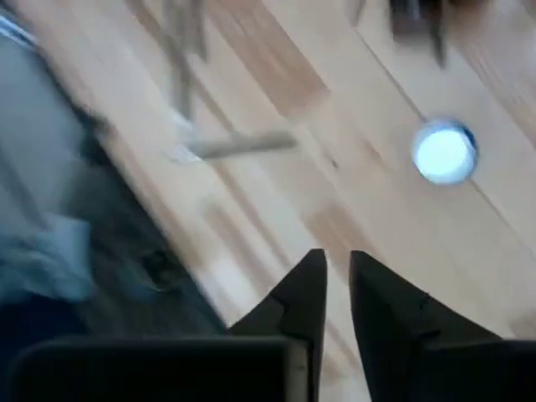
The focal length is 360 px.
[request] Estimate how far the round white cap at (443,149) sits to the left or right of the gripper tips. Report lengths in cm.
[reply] 5.7 to the right
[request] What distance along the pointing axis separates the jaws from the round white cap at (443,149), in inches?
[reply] 3.0
